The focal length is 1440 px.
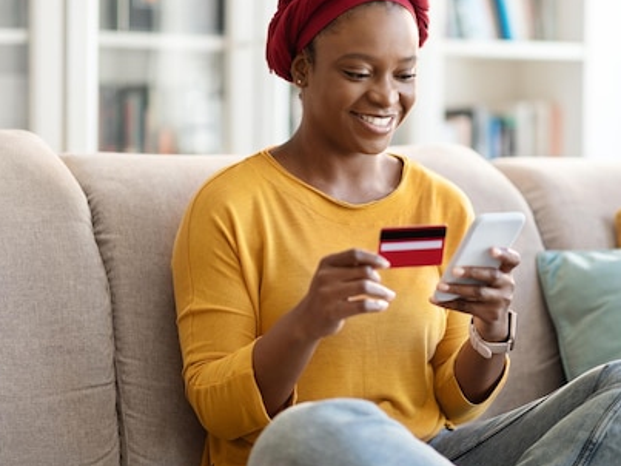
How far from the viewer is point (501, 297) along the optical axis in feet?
6.12

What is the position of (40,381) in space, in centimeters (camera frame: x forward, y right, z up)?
(195, -36, -20)

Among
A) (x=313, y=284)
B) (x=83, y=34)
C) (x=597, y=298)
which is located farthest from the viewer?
(x=83, y=34)

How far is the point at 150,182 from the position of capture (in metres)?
2.15

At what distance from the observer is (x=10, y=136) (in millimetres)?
2179

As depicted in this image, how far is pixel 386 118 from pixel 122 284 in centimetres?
45

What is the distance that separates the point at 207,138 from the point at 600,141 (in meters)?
1.12

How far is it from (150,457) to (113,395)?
100mm

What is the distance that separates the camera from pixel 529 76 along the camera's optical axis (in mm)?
3952

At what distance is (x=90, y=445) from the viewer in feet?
6.43

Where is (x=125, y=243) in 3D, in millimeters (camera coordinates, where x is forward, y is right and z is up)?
(2083, -267, -15)

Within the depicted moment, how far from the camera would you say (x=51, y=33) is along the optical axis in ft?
10.8

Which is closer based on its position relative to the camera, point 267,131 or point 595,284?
point 595,284

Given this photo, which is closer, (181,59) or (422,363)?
(422,363)

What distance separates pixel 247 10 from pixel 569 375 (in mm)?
1553

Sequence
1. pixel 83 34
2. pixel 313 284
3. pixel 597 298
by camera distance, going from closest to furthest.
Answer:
pixel 313 284 < pixel 597 298 < pixel 83 34

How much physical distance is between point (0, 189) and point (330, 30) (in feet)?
1.71

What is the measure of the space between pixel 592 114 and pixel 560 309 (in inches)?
66.2

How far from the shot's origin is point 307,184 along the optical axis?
2005 mm

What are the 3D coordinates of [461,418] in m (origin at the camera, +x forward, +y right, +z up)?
(2.04, 0.22, -0.26)

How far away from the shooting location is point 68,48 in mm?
3301

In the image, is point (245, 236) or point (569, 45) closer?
point (245, 236)

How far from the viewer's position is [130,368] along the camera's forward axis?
6.64 ft
